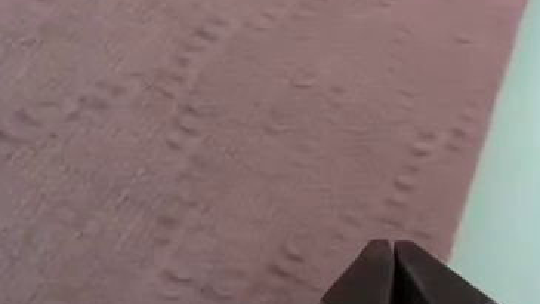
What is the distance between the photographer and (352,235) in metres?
0.118

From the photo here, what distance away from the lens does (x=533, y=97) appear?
6.96 inches

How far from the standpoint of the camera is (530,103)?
0.175m

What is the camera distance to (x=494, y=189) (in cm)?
15.5

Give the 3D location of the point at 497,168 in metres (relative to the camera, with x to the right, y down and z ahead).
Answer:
(0.080, 0.005, 0.159)

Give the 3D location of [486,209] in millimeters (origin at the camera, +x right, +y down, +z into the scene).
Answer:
(72, 19, 151)

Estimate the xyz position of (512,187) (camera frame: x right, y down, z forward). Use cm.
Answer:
(8.5, 1.2, 15.7)

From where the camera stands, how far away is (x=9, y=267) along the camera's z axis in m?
0.108

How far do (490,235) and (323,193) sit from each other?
66mm

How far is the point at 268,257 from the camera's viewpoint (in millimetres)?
114

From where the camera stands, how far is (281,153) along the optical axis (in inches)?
4.90

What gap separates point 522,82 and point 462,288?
0.135 metres

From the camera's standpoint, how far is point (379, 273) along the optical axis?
0.272 ft

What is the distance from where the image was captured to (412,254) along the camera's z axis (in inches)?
3.61
